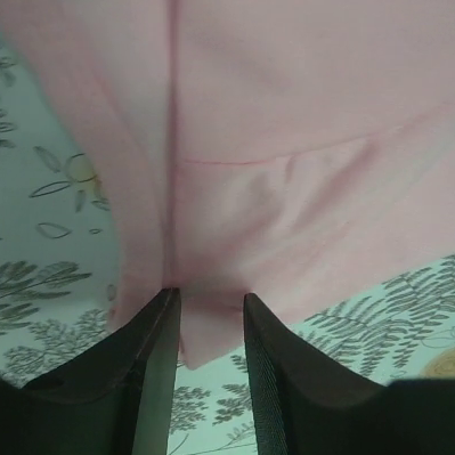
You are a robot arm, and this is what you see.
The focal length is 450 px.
the pink cloth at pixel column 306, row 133 left or right of hand: right
forward distance from fingertips along the tool axis to the pink cloth (inches): 0.9
